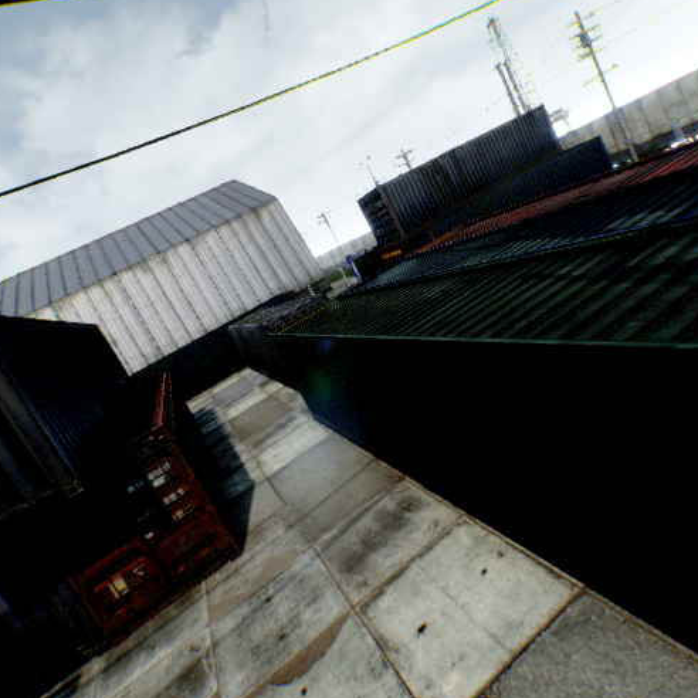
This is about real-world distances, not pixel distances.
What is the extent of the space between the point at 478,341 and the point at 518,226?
665 cm

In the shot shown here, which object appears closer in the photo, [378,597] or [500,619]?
[500,619]

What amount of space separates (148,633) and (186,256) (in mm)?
38786

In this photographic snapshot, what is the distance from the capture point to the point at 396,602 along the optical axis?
20.4ft

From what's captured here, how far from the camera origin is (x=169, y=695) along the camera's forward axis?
6.62 m

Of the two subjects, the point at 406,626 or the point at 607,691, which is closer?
the point at 607,691

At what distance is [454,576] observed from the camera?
6.14 m

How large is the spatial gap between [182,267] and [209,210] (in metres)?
9.20

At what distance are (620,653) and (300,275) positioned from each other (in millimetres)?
42478

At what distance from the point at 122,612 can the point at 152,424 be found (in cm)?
338

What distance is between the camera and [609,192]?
8.15 metres

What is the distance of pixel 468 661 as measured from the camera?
5.04 meters

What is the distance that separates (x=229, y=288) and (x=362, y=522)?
37773mm

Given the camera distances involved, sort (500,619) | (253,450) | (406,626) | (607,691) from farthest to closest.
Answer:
(253,450), (406,626), (500,619), (607,691)

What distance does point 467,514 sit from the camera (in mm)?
7089

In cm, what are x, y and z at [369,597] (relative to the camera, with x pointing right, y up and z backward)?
(26, -339, -650)

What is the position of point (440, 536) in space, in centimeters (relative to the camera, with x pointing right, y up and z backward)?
(132, -272, -692)

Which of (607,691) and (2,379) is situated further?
(2,379)

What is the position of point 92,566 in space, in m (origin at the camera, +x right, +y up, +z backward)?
(-4.58, -3.84, -8.16)

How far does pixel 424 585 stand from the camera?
6.25m

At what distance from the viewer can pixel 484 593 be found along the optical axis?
5.70 metres

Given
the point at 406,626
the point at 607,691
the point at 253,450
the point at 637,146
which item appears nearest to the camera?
the point at 607,691

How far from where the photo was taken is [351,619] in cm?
632
